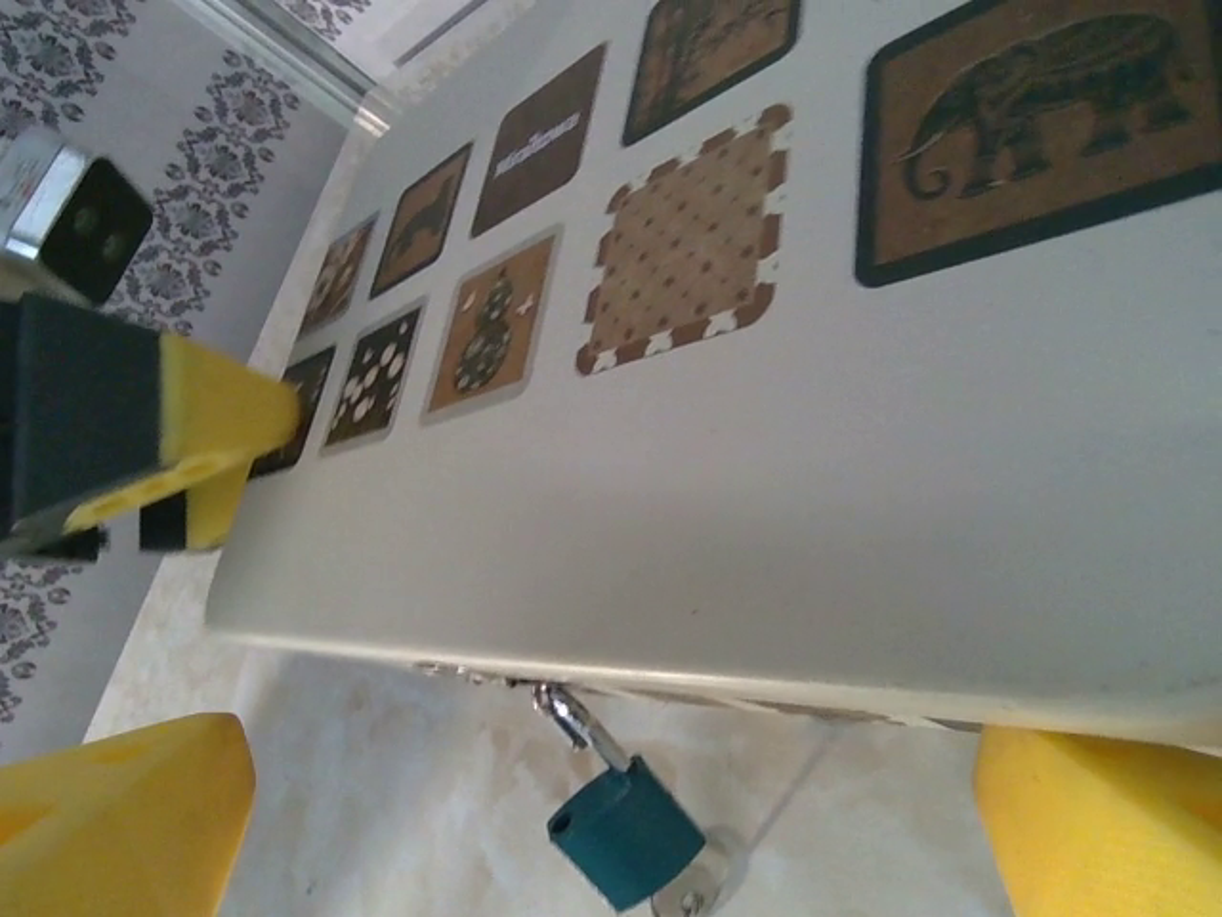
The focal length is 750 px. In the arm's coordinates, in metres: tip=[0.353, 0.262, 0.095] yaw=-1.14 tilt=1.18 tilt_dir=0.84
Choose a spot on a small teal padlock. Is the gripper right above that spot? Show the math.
Small teal padlock: pixel (625, 830)
Going straight down, the gripper lands at: (912, 813)
Error right in the picture ≈ -0.043 m
Error up in the picture ≈ -0.002 m
Picture right, in the arm's axes = (cos(yaw), sin(yaw)) = (cos(-1.14), sin(-1.14)) = (0.418, -0.909)
Picture up, in the arm's axes = (-sin(yaw), cos(yaw)) = (0.909, 0.418)
Move = error right * picture right + error up * picture up = -0.043 * (0.418, -0.909) + (-0.002) * (0.909, 0.418) = (-0.020, 0.038) m
Target = tip + move = (0.353, 0.262) + (-0.020, 0.038) = (0.333, 0.300) m
Length of the move = sqrt((-0.020)^2 + 0.038^2) = 0.043 m
Lined up (within 0.02 m)? 0.043 >= 0.02, so no
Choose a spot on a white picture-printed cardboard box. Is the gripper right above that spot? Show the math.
White picture-printed cardboard box: pixel (802, 480)
Going straight down, the gripper lands at: (912, 813)
Error right in the picture ≈ 0.032 m (measured parallel to the ground, though from here the point appears left of the landing spot)
Error up in the picture ≈ 0.025 m
Picture right, in the arm's axes = (cos(yaw), sin(yaw)) = (cos(-1.14), sin(-1.14)) = (0.418, -0.909)
Picture up, in the arm's axes = (-sin(yaw), cos(yaw)) = (0.909, 0.418)
Move = error right * picture right + error up * picture up = 0.032 * (0.418, -0.909) + 0.025 * (0.909, 0.418) = (0.036, -0.019) m
Target = tip + move = (0.353, 0.262) + (0.036, -0.019) = (0.389, 0.243) m
Length of the move = sqrt(0.036^2 + (-0.019)^2) = 0.041 m
Lined up (within 0.02 m)? 0.041 >= 0.02, so no
